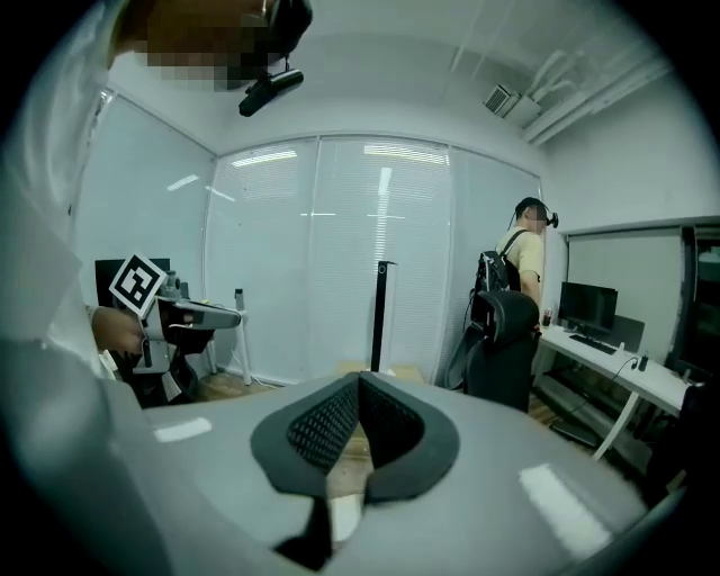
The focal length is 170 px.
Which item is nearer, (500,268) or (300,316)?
(500,268)

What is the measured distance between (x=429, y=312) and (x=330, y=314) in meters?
0.819

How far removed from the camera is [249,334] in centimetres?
143.0

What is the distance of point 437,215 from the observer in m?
1.256

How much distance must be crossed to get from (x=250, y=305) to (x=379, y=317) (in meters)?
1.170

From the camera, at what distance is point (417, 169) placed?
1214 mm

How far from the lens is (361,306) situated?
1364 mm

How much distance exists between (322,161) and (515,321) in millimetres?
1637

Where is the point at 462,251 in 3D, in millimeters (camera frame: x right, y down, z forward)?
(856, -319, 1278)

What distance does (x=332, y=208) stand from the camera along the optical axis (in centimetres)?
127.9

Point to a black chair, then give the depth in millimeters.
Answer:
[501,339], 359 millimeters

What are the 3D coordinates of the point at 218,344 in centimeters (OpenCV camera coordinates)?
(-152.2, 59.4, 147.8)

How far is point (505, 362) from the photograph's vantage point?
0.415m

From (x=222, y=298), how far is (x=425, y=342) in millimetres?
1949

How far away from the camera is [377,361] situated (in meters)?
1.108

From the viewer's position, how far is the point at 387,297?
41.84 inches
